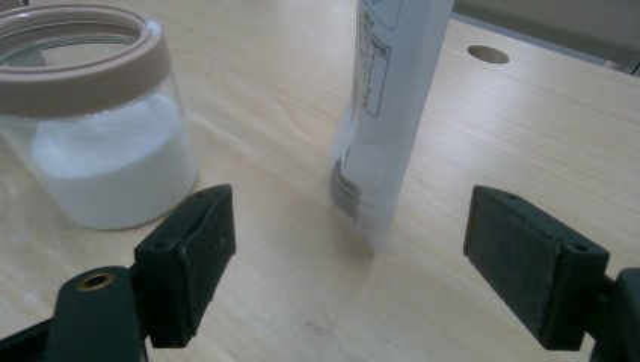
camera range gap the spot at pixel (491, 174) over the spot at pixel (503, 285) = 150 millimetres
the spot at pixel (571, 95) or the spot at pixel (53, 29) in front = the spot at pixel (53, 29)
camera range to the spot at pixel (494, 159) = 247 millimetres
spatial distance the spot at pixel (491, 174) to the spot at pixel (366, 231) = 120 millimetres
nearest to cam (the spot at pixel (447, 220)|the spot at pixel (366, 231)) = the spot at pixel (366, 231)
